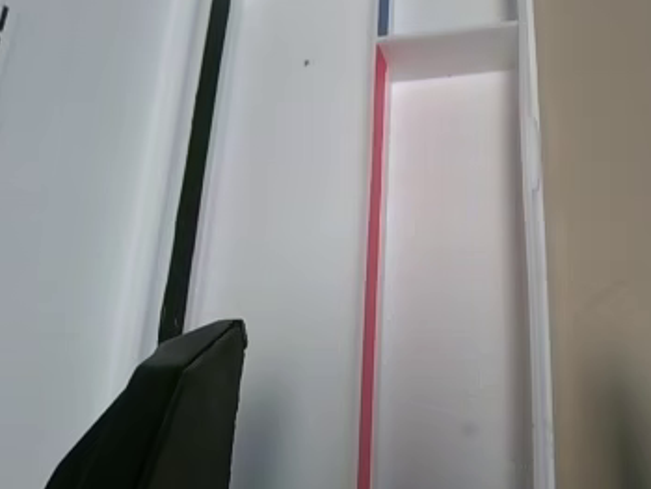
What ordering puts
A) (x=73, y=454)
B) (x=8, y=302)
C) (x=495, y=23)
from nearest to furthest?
(x=73, y=454) < (x=8, y=302) < (x=495, y=23)

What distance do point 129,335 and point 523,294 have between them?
89 millimetres

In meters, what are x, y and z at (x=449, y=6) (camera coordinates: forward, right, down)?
(0.208, 0.035, -0.066)

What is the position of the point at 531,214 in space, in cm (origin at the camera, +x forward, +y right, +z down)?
(17.1, 4.8, -0.7)

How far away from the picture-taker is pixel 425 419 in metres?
0.154

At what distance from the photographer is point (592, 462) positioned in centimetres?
14.4

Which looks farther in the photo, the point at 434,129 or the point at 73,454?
the point at 434,129

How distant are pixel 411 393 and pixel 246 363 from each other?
3.9 cm

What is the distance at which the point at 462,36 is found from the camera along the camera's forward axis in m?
0.190

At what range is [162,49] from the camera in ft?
0.669

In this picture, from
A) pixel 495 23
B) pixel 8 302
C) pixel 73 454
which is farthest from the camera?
pixel 495 23

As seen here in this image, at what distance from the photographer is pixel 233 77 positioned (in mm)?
211

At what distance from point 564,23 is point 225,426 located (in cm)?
14.4

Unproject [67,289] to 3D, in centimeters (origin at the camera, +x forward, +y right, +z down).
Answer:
(16.4, -5.5, 1.0)

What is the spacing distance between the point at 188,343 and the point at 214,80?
0.112 metres

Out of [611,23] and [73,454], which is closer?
[73,454]

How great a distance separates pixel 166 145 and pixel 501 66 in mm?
88

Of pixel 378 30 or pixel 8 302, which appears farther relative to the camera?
pixel 378 30

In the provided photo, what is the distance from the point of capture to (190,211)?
0.615 feet

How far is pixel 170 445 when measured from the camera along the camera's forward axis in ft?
0.294

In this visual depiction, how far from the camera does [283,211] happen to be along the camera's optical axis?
0.187m

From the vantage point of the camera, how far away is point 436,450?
0.494 ft

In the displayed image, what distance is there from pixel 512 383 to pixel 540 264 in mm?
29
